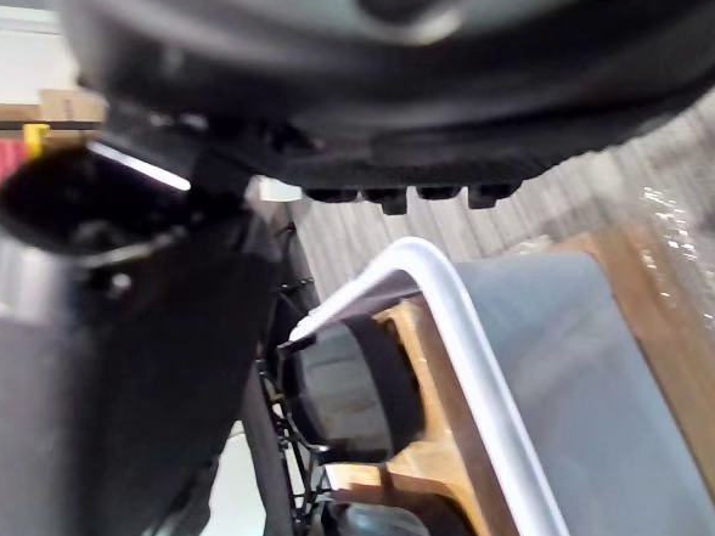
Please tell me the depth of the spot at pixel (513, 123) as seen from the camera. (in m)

Approx. 0.053m

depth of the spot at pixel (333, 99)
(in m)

Approx. 0.050m

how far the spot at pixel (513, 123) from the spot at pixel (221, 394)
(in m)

Approx. 0.070m

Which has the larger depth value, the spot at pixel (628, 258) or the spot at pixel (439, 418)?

The spot at pixel (628, 258)

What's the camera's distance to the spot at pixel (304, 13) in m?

Approx. 0.043m

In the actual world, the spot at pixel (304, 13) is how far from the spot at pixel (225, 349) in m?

Approx. 0.055m

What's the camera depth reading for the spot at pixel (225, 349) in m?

Approx. 0.070m

